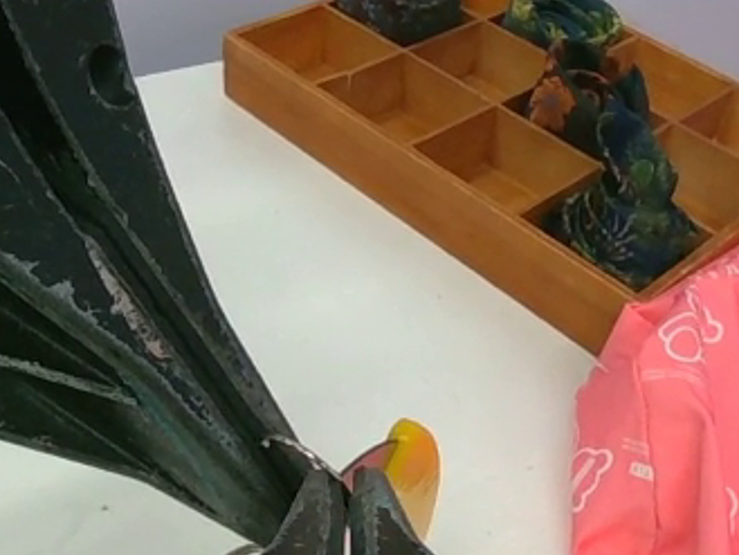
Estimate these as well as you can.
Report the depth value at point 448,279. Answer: The z-distance from the camera to point 448,279 is 52.4 centimetres.
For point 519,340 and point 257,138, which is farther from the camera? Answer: Of point 519,340 and point 257,138, the one farther from the camera is point 257,138.
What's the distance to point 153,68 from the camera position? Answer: The depth at point 153,68 is 70.7 centimetres.
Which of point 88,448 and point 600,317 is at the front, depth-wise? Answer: Of point 88,448 and point 600,317, nearest the camera position is point 88,448.
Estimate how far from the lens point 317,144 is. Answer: In this image, the depth of point 317,144 is roughly 59.3 centimetres.
